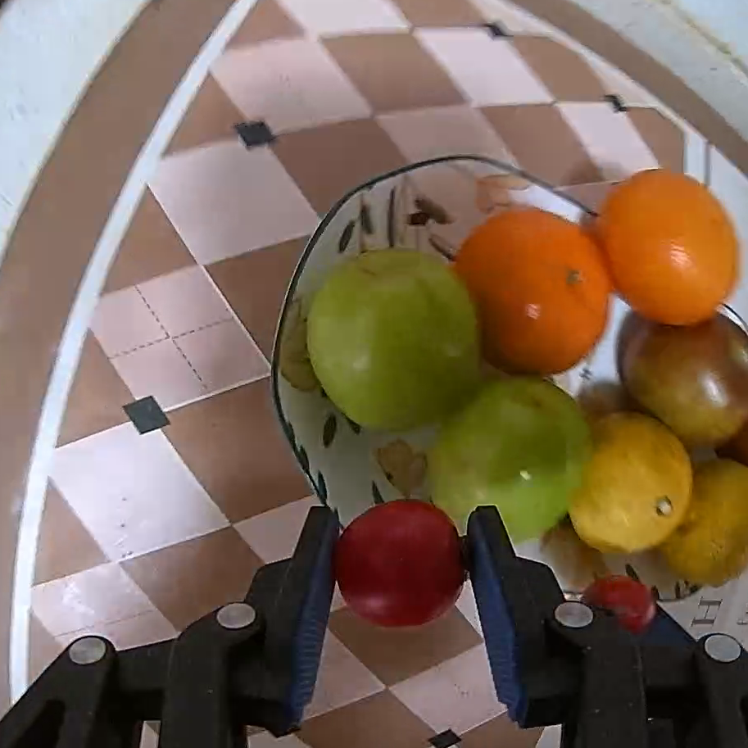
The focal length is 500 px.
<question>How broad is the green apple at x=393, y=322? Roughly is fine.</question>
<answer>about 50 millimeters</answer>
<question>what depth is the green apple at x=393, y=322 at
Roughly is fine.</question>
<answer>about 133 millimeters</answer>
